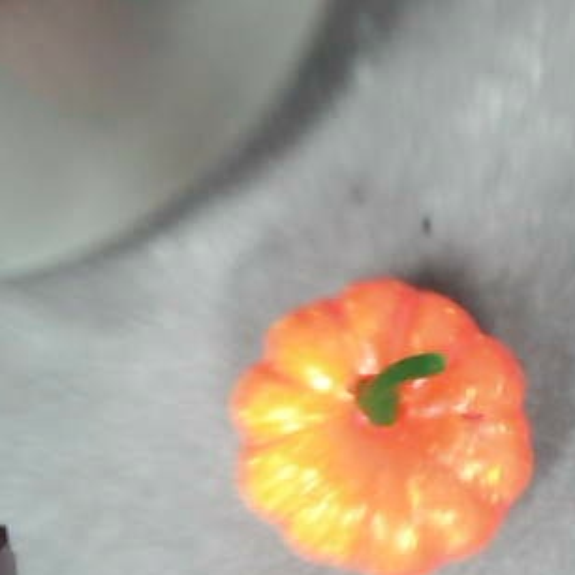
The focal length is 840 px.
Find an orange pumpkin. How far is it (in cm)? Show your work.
Location: (380, 412)
Opposite edges: (298, 553), (463, 311)
Size in pixels = √((463 - 298)² + (553 - 311)²) = 293 px
Physical size ≈ 7.6 cm
Depth = focal length · physical size / size in pixels = 840 · 7.6 / 293 = 21.8 cm
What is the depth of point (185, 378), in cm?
27.7
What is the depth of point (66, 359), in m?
0.28
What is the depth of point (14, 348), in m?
0.29
